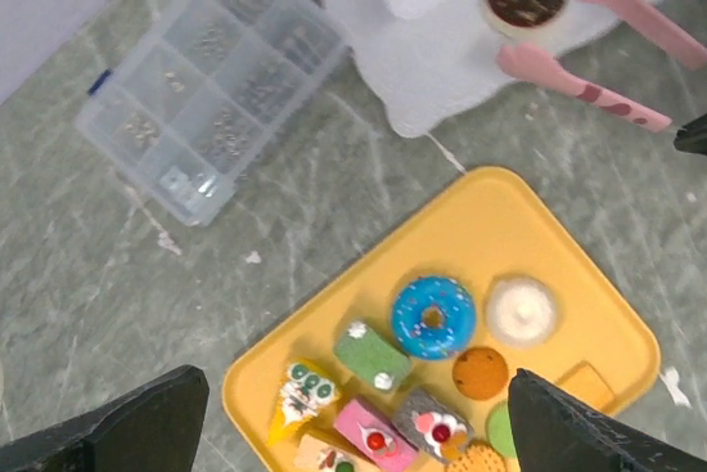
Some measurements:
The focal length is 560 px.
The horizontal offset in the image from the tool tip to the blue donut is 4.9 cm to the right.
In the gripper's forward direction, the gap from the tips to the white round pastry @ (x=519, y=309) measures 19.0 cm.
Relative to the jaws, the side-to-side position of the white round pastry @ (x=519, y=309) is 11.4 cm to the right.
